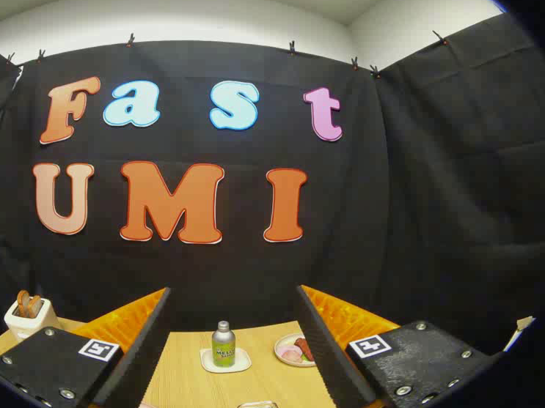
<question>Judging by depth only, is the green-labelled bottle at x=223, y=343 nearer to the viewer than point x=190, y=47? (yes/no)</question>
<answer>yes</answer>
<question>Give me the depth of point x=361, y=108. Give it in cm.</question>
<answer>106.7 centimetres</answer>
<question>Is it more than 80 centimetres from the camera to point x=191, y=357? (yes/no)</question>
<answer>no</answer>
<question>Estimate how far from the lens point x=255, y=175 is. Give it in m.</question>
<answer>0.874 metres</answer>
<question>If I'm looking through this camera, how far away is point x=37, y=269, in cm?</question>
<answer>58.2 centimetres</answer>
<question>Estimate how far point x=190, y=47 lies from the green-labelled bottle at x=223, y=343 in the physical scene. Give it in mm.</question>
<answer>1267 millimetres</answer>
